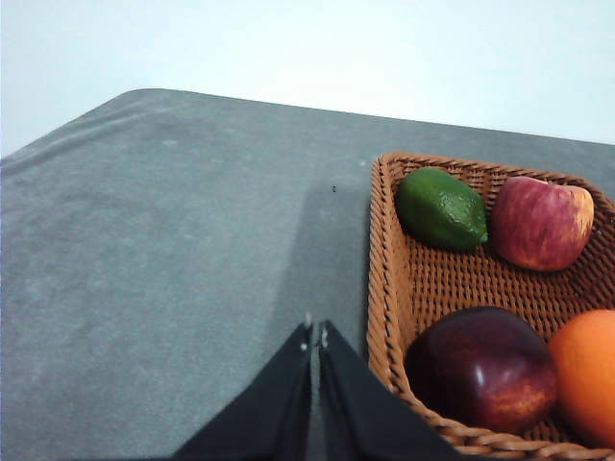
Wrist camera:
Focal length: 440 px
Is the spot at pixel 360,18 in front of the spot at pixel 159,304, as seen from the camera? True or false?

False

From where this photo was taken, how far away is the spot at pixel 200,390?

It's roughly 244 millimetres from the lens.

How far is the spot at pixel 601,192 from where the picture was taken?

Around 370 millimetres.

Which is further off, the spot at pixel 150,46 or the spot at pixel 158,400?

Farther: the spot at pixel 150,46

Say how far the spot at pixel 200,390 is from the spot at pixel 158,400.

I get 22 millimetres.

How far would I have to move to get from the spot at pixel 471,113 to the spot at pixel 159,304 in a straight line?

About 581 millimetres apart.

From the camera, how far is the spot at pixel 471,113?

Approximately 698 millimetres.

